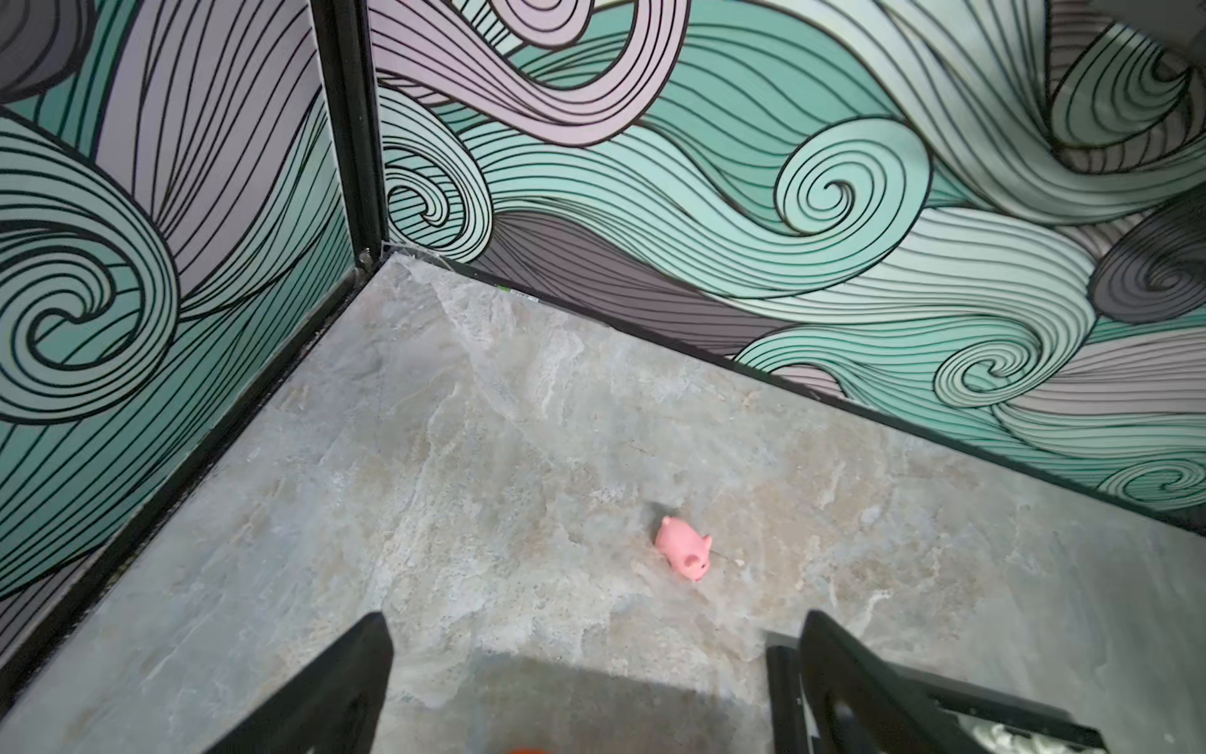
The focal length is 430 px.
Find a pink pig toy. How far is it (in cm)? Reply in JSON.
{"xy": [684, 548], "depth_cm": 31.8}
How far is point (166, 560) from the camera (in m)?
0.25
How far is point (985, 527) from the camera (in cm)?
45.8
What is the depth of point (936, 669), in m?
0.34
